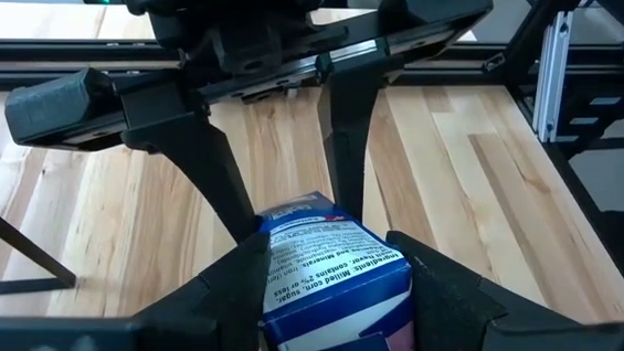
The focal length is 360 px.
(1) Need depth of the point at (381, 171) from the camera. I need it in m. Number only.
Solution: 0.412
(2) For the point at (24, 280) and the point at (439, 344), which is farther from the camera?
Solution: point at (24, 280)
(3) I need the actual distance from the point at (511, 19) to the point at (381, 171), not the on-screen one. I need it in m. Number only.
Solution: 0.320
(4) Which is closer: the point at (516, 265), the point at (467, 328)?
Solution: point at (467, 328)
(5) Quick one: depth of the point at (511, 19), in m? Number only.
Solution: 0.521
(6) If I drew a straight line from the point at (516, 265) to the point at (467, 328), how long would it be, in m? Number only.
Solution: 0.351
